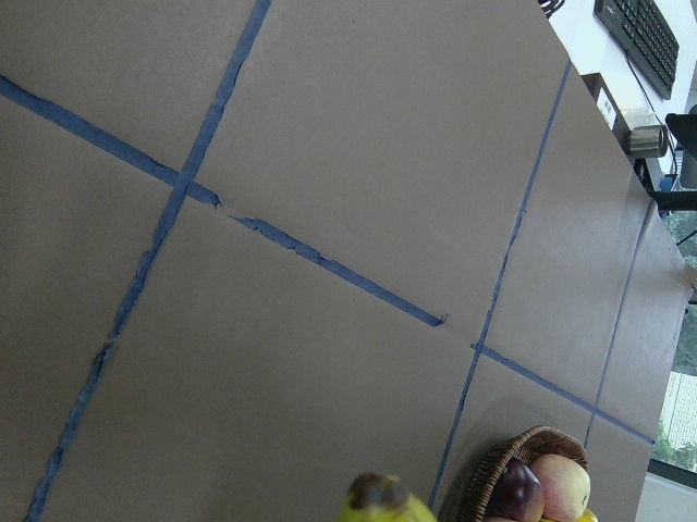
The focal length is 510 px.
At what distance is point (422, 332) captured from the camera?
1.670 ft

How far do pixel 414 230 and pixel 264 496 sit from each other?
0.266 metres

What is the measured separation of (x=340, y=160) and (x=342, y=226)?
5.4 cm

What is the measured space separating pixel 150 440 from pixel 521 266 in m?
0.470

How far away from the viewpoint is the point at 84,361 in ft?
0.966

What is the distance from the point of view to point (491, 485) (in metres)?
0.552

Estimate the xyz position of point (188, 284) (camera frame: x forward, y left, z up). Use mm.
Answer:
(334, 105, -13)

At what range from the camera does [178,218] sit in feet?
1.065

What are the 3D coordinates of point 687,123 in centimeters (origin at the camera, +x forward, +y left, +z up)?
(85.1, -57.2, 23.8)

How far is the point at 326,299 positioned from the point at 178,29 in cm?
22.1

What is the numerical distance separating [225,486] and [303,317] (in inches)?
5.36

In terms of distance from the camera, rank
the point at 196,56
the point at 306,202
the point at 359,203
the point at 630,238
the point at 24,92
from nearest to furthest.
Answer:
the point at 24,92 < the point at 196,56 < the point at 306,202 < the point at 359,203 < the point at 630,238

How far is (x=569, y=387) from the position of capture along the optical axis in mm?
769

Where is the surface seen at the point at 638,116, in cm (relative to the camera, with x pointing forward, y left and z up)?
(95.2, -54.6, 27.8)

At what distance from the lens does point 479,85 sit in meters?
0.532

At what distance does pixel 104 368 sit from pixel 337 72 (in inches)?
10.74

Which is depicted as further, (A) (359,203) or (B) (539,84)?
(B) (539,84)

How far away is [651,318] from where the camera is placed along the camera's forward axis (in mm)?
1010

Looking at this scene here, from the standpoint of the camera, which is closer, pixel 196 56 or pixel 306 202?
pixel 196 56

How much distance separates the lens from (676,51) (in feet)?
3.943

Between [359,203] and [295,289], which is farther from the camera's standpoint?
[359,203]

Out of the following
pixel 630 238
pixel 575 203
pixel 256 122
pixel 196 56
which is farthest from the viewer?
pixel 630 238

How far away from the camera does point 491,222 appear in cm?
57.6
